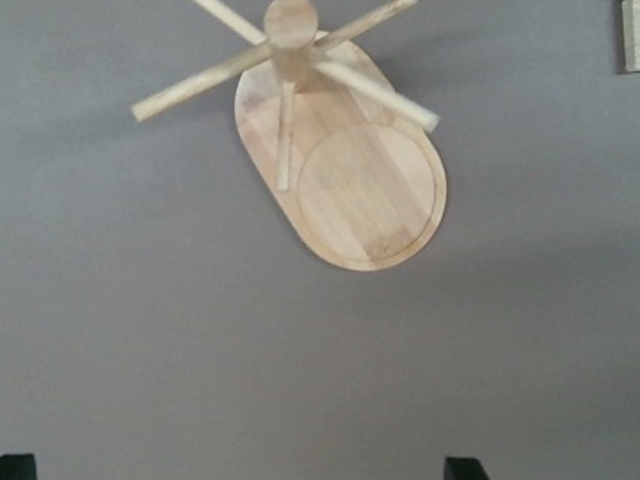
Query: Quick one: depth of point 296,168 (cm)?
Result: 59.2
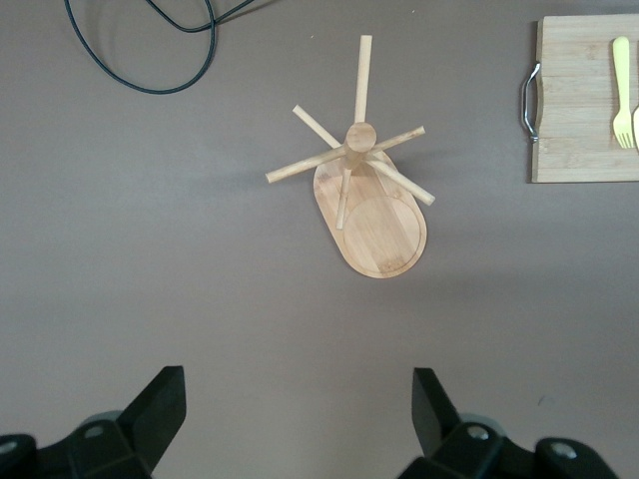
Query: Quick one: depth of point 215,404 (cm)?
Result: 64.0
